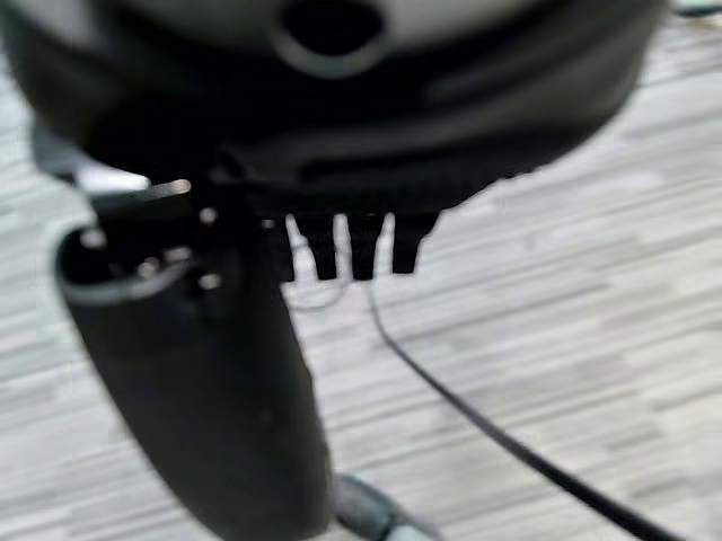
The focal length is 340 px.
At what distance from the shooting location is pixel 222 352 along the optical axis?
0.213ft

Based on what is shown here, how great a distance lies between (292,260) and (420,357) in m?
0.55

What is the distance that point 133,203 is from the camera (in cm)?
5.7

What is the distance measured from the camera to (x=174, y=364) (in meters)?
0.06

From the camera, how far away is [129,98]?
45 mm

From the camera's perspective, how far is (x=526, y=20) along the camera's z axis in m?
0.04

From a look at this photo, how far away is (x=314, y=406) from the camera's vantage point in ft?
0.30

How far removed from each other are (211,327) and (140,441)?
3.3cm

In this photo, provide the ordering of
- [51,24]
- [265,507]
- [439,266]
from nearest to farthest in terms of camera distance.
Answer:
1. [51,24]
2. [265,507]
3. [439,266]

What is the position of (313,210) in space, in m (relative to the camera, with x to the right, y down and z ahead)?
(-0.010, -0.015, 0.071)

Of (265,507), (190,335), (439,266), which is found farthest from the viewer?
(439,266)

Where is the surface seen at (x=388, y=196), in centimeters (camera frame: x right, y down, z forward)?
(0.5, -1.7, 6.6)

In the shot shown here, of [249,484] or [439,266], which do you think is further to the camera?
[439,266]

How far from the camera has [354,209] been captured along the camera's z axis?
0.236 ft

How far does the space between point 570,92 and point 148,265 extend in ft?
0.24

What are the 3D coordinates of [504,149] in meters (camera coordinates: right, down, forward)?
(0.024, -0.022, 0.055)

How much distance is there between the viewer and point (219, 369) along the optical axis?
0.07m

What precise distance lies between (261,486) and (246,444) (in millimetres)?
15

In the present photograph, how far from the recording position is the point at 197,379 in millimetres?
64

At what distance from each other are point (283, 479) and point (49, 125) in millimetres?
86

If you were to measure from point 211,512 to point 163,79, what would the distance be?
0.298 feet

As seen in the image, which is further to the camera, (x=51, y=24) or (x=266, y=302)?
(x=266, y=302)
